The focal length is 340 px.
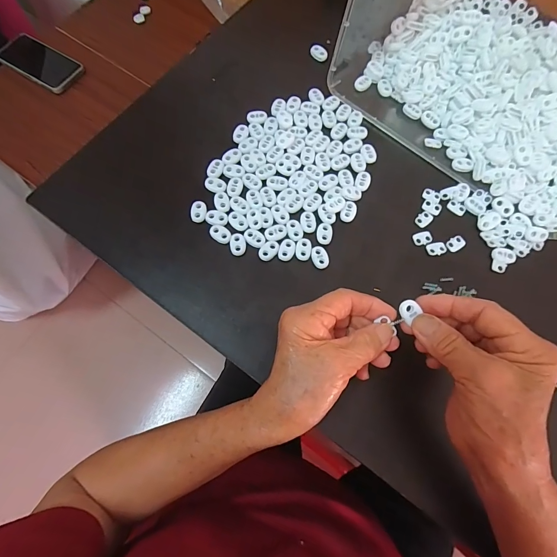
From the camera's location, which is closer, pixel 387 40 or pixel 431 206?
pixel 431 206

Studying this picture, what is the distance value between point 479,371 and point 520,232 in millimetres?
207

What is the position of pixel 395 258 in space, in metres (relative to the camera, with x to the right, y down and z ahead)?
(0.117, -0.020, 0.335)

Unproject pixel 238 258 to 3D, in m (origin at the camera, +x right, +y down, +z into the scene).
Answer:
(-0.039, -0.019, 0.327)

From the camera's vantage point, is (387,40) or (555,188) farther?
(387,40)

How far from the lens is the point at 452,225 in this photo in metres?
0.344

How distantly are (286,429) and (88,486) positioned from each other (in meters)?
0.174

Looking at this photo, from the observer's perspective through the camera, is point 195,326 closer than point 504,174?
Yes

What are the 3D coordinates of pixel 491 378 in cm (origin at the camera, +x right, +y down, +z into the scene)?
(12.7, 6.0, 20.0)

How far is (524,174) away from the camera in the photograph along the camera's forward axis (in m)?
0.340

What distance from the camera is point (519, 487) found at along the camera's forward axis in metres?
0.194

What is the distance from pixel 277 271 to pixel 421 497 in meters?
0.233

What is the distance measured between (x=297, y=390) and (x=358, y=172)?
0.794ft

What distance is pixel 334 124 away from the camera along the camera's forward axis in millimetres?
374

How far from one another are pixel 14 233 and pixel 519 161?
90.5cm

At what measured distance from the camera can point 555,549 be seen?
189 millimetres

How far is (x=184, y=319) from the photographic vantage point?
0.306 m

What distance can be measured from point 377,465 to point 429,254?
7.88 inches

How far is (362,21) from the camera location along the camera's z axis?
403 mm

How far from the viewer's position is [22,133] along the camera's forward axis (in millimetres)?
613

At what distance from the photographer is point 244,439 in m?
0.231

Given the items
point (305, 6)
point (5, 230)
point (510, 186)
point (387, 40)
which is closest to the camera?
point (510, 186)

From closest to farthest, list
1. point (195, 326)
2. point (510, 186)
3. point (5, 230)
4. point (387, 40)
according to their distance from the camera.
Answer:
point (195, 326) → point (510, 186) → point (387, 40) → point (5, 230)
